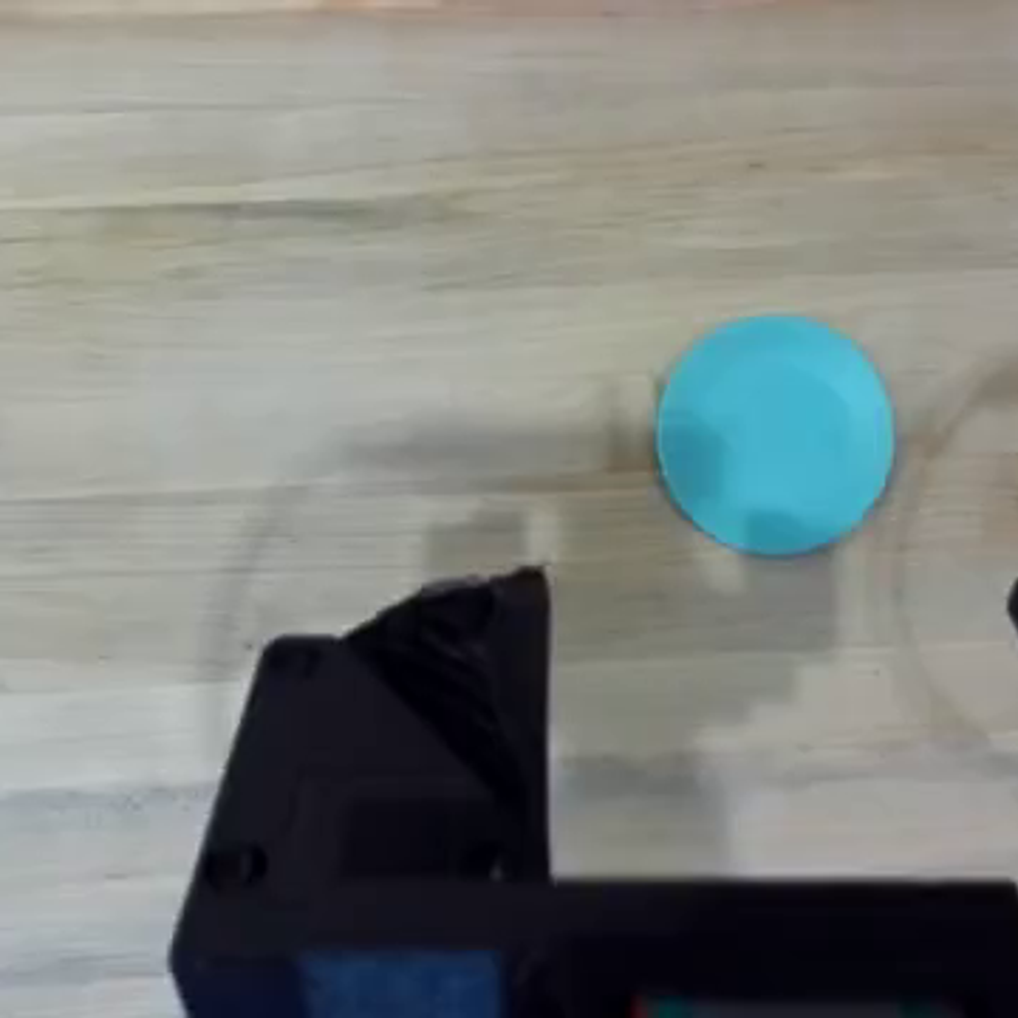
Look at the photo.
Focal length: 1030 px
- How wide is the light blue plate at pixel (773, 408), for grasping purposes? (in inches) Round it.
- Approximately 4 in.
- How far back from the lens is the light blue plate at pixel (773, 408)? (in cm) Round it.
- Approximately 50 cm.
